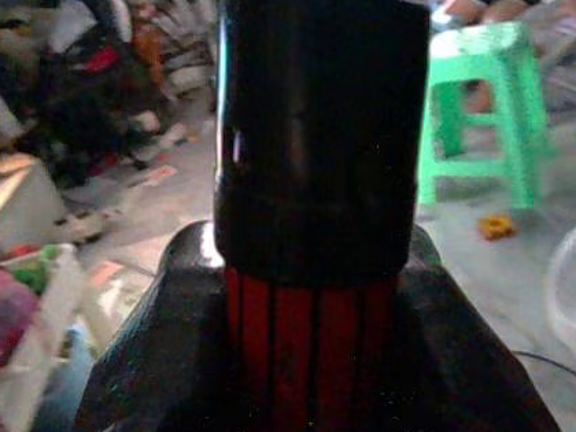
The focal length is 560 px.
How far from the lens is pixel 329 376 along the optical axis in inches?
2.51

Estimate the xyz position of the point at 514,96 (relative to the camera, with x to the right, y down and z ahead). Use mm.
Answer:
(512, -270, 1296)

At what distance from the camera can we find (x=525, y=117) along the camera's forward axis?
1.335 m

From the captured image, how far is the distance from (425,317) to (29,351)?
959 millimetres

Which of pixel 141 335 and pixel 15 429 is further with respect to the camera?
pixel 15 429

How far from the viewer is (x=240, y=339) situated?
65 mm

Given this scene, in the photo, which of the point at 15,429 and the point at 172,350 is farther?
the point at 15,429

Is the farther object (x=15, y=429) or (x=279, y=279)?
(x=15, y=429)

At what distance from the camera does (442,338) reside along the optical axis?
63 millimetres

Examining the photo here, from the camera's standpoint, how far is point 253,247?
0.199 ft

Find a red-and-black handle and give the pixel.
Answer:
[316,222]

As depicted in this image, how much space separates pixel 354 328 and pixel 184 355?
19 millimetres

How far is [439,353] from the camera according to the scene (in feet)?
0.202

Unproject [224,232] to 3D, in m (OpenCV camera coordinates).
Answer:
(-0.007, 0.002, 0.063)

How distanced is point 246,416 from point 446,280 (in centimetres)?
3.0

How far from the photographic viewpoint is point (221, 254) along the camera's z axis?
0.211 feet

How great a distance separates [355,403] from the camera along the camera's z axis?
0.067m
